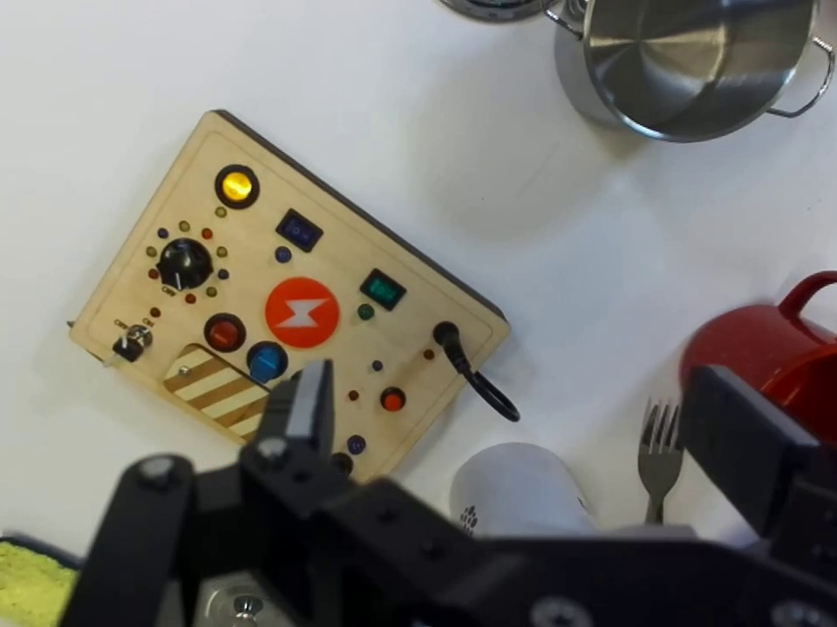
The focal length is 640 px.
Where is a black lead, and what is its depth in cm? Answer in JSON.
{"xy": [468, 369], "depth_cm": 31.5}
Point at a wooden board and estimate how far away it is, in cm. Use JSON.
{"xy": [343, 261], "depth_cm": 33.4}
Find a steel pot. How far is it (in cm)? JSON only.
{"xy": [690, 79], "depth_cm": 32.4}
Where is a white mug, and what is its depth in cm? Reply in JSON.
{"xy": [514, 492], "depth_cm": 33.5}
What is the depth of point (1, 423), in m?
0.397
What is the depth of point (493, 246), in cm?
35.6
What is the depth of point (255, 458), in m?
0.114
